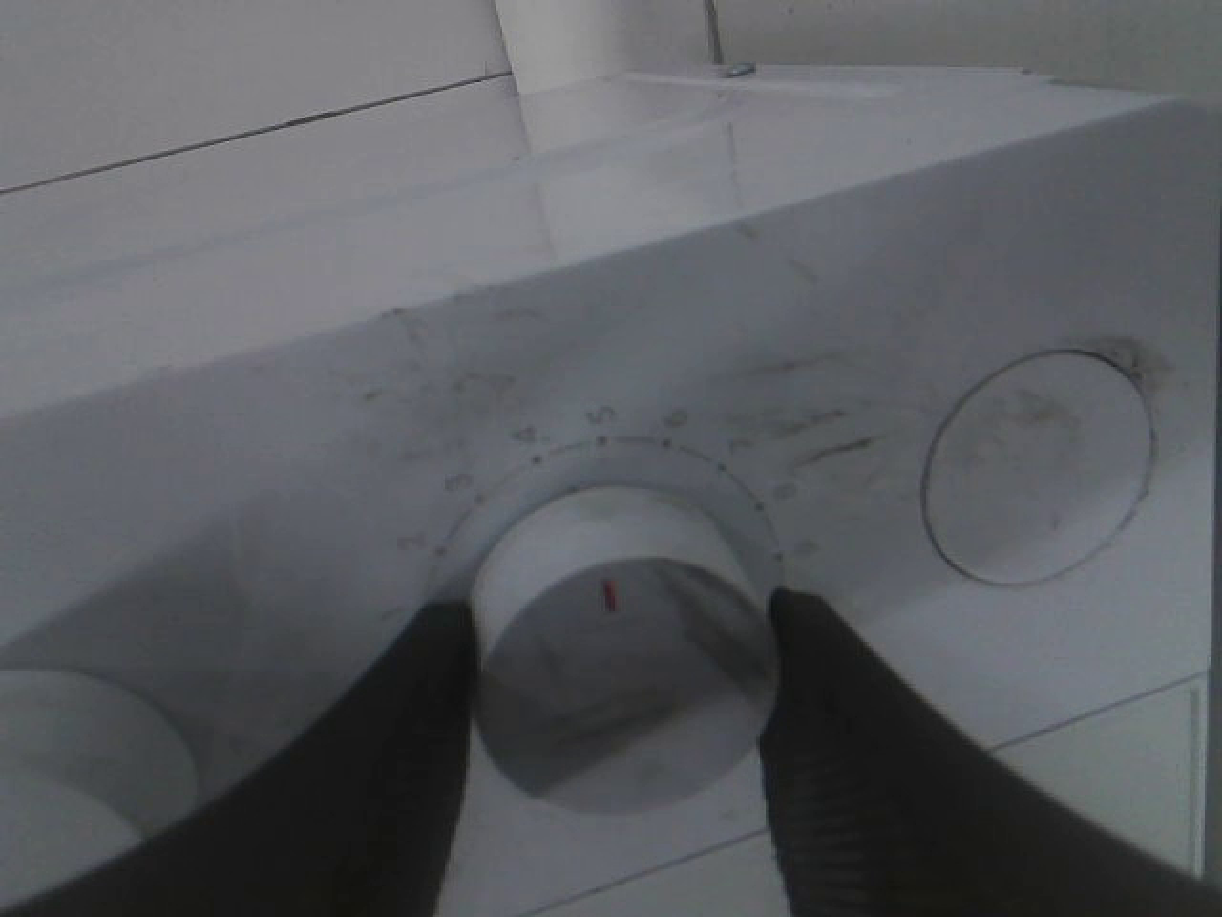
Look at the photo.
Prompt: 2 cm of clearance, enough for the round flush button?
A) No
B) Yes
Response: A

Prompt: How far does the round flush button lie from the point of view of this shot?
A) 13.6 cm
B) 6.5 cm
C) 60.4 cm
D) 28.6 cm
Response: A

